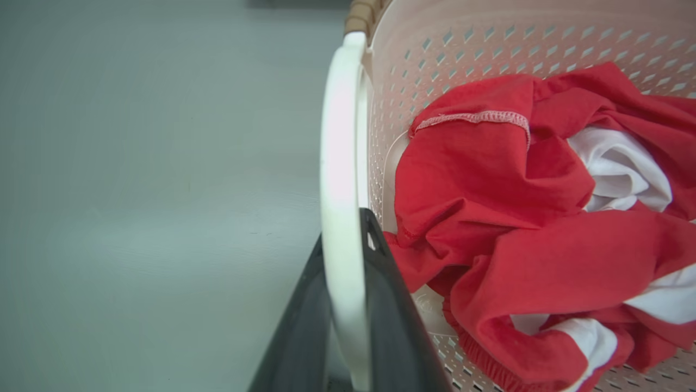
Prompt: Looking at this photo, what's the depth of the point at (316,74)?
Response: Approx. 39.9 cm.

Prompt: How far from the camera would you say the clothes at (490,190) is?
Response: Approx. 16.2 cm.

Prompt: Can you tell how far the point at (623,52) is from the camera?
Response: Approx. 17.3 cm.

Prompt: Between the point at (547,197) and the point at (93,183), which is at greater depth?
Response: The point at (93,183).

Prompt: In terms of distance from the camera, does the point at (179,114) exceed the point at (543,212)?
Response: Yes.

